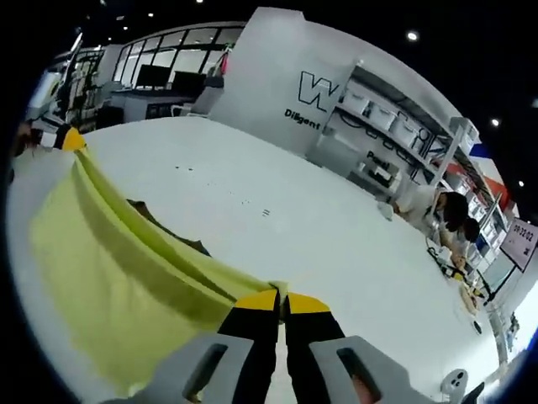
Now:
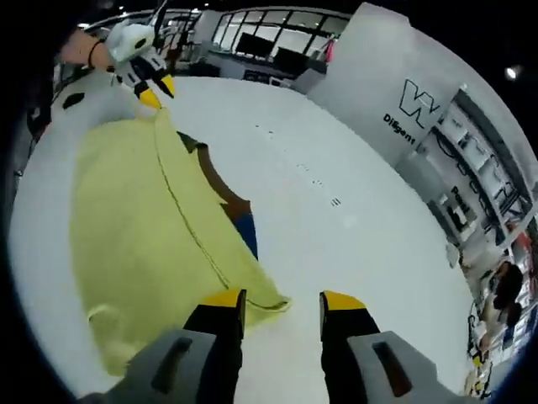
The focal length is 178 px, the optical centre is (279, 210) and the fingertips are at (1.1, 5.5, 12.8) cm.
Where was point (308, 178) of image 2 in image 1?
[237, 200]
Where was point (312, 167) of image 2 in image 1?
[236, 189]
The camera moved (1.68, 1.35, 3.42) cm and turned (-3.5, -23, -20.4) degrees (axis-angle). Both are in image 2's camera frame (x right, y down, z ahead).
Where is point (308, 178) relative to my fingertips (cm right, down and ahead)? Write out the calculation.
Same point in image 1: (237, 200)
Lens distortion: small
Corrected for the turn = (237, 200) rotated by (3.5, 23, 20.4) degrees = (316, 188)
Disparity in y = 188 - 178 = 10 px
Pixels from centre = 188 - 210 = -22 px
Depth = (focal length * move down - pixels from centre * move ahead) / disparity = (178 * 1.35 - (-22) * 3.42) / 10 = (240.3 - (-75.24)) / 10 = 315.54 / 10 = 31.6 cm
Right of the camera ≈ 5.3 cm
Down from the camera ≈ -6.0 cm
Offset = (right, down, depth) - fingertips = (5.3, -6.0, 31.6) - (1.1, 5.5, 12.8) = (4.2, -11.5, 18.8) cm
Between the fingers? no
